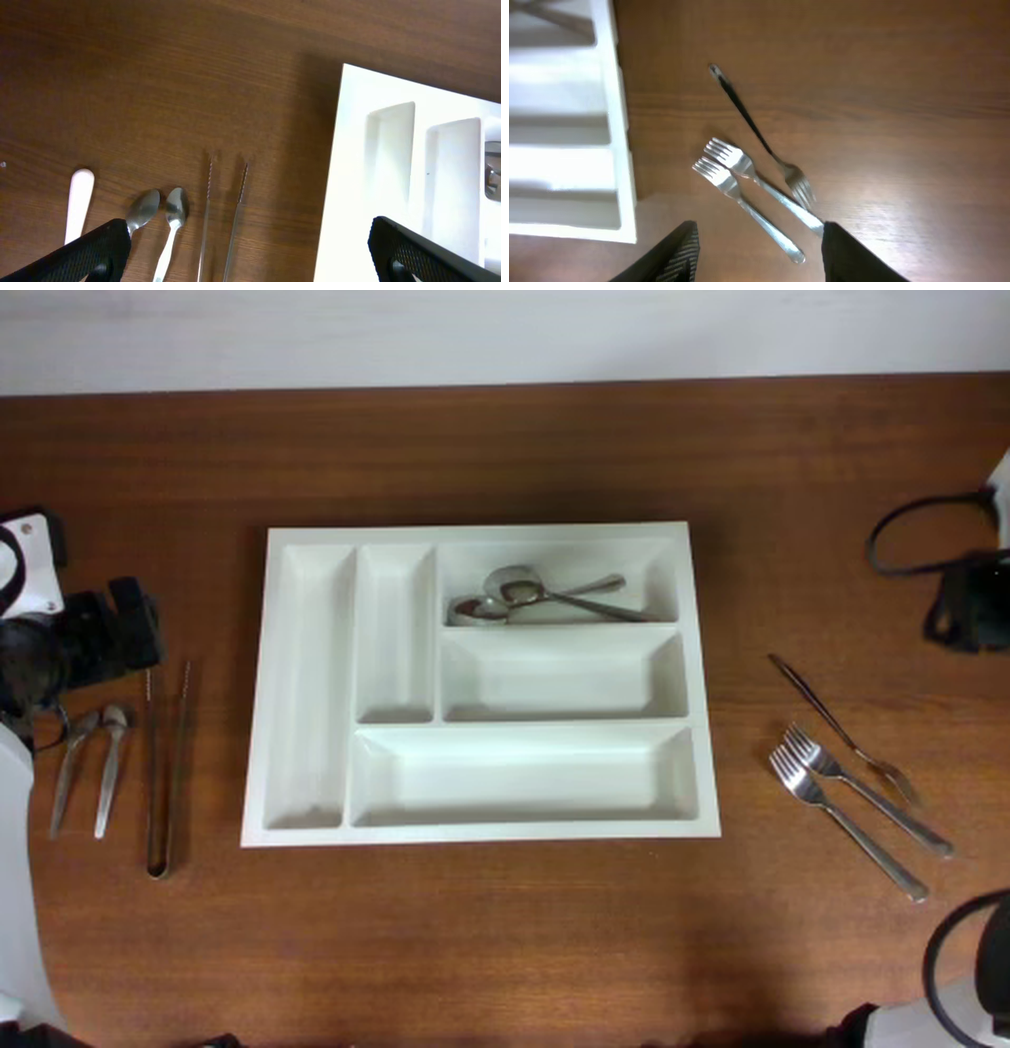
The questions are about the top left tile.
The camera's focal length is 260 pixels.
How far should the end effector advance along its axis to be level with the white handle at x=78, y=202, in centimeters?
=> about 14.0 cm
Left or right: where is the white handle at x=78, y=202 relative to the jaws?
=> left
